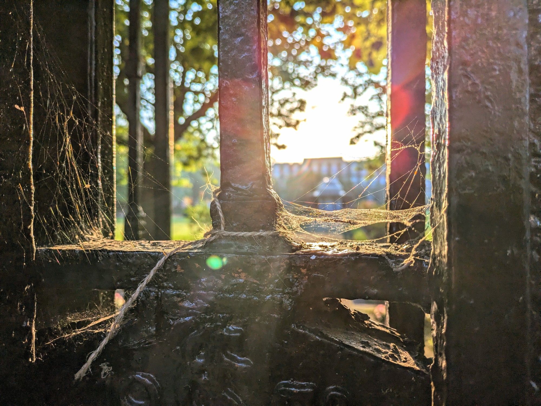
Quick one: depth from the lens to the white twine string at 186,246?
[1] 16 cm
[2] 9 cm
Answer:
1
